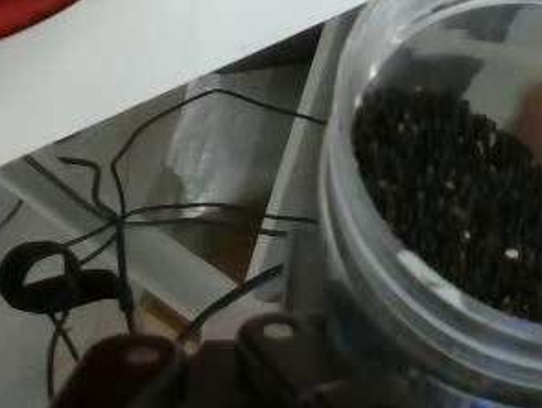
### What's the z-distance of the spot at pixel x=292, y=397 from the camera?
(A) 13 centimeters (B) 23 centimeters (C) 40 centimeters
(A) 13 centimeters

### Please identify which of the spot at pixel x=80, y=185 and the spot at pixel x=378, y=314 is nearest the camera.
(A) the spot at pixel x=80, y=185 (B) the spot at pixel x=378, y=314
(B) the spot at pixel x=378, y=314

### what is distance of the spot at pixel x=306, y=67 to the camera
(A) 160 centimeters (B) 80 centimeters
(A) 160 centimeters

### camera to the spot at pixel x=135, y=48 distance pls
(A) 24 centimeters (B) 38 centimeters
(B) 38 centimeters

